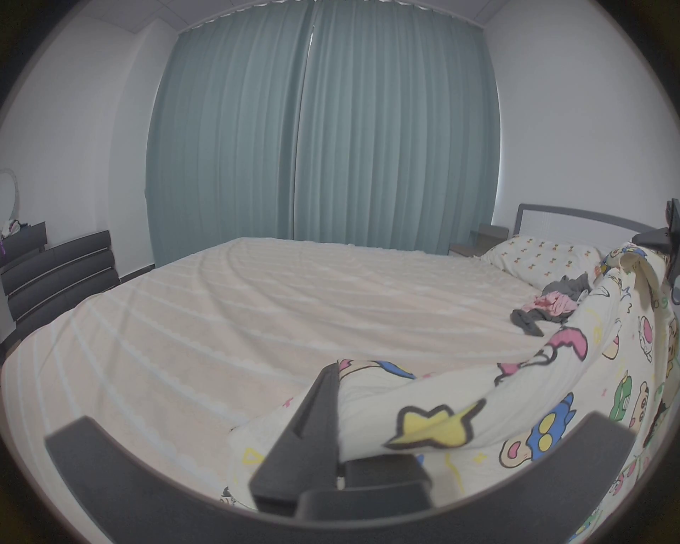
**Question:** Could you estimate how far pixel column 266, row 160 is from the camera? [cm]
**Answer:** Around 119.4 centimetres.

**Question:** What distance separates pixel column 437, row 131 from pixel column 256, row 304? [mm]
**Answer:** Around 1666 millimetres.

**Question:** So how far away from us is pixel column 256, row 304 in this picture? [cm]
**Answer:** Around 39.9 centimetres.

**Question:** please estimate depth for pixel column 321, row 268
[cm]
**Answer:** Around 66.9 centimetres.

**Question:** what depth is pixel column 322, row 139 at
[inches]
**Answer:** Around 45.2 inches.

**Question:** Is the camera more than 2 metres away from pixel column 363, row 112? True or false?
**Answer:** False.

